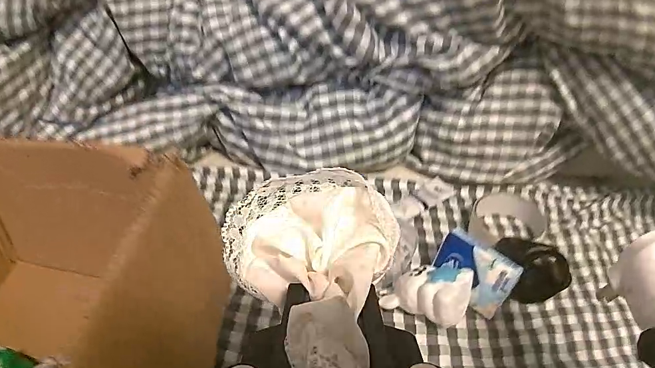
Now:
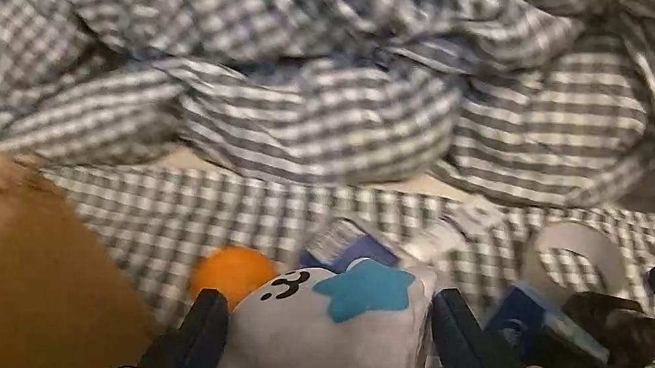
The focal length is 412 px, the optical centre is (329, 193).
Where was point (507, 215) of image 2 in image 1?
[458, 191]
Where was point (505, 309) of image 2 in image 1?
[446, 247]
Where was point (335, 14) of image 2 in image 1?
[329, 54]
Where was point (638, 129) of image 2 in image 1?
[555, 124]
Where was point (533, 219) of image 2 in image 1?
[478, 194]
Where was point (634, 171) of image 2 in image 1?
[557, 156]
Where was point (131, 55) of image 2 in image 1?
[170, 81]
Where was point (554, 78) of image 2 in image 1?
[489, 90]
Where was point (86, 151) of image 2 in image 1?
hidden
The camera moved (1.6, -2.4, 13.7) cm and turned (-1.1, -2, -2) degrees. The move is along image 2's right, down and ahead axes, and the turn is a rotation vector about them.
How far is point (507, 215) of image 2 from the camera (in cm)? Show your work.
Match in image 1: (458, 191)
Lens distortion: too large to triangulate
Depth by eye ≈ 33.2 cm
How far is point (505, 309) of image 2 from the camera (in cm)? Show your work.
Match in image 1: (446, 247)
Lens distortion: too large to triangulate
Depth by eye ≈ 21.2 cm
